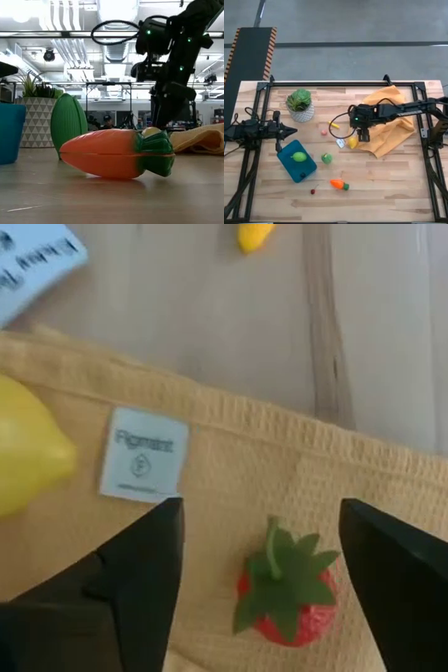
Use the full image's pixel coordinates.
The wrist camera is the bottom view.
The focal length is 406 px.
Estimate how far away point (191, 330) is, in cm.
15.1
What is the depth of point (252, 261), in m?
0.16
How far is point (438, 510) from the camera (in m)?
0.16
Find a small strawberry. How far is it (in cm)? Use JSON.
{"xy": [286, 596], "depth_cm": 13.4}
